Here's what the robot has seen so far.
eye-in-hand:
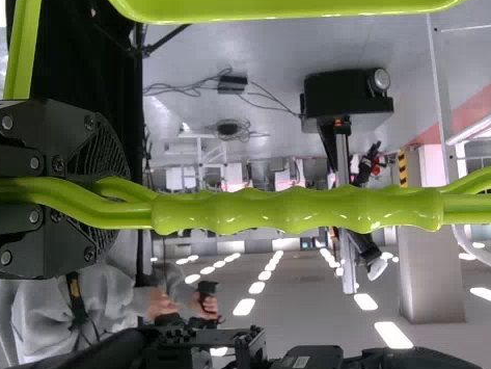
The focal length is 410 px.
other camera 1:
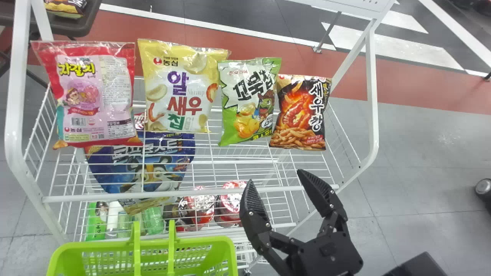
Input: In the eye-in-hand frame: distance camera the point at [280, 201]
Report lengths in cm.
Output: 15 centimeters
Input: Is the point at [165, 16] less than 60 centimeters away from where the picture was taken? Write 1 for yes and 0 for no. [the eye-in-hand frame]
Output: 1
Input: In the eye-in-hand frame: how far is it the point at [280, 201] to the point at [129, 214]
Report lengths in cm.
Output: 6 centimeters
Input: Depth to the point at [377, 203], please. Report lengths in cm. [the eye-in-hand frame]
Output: 14 centimeters
